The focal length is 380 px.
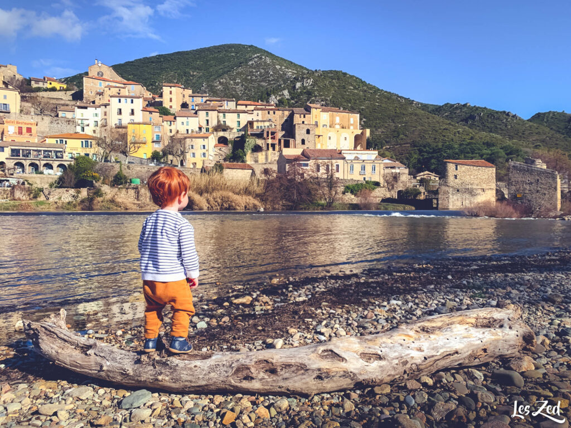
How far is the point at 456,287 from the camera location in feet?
26.2

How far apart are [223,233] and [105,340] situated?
50.5 ft

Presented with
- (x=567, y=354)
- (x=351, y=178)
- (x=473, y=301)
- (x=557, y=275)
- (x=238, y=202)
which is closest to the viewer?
(x=567, y=354)

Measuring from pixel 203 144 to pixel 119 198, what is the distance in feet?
62.6

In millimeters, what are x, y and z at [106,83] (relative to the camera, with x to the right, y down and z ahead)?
(-36069, -26391, 77062)

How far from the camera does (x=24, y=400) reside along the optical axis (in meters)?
3.30

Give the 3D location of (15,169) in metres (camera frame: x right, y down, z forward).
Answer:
(-34.07, -5.60, 48.25)

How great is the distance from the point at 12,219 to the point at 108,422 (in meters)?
32.9

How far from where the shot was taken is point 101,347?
11.5 feet

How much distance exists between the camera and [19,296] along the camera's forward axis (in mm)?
7270

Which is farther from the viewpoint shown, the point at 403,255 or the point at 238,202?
the point at 238,202

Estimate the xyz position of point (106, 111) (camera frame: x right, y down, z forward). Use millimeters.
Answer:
(-31340, -17985, 66750)

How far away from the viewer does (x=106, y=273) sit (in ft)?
31.5

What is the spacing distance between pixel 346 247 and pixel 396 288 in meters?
7.03

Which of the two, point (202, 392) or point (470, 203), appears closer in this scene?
point (202, 392)

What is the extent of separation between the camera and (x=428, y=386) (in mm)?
3594

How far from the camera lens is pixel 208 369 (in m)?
3.31

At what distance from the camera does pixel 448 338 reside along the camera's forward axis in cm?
380

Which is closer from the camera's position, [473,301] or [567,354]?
[567,354]

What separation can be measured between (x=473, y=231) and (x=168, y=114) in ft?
208

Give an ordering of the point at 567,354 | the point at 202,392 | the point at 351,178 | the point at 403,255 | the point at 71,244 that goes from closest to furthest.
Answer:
the point at 202,392 < the point at 567,354 < the point at 403,255 < the point at 71,244 < the point at 351,178

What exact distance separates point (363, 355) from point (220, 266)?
766cm

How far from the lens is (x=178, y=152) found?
60.6m
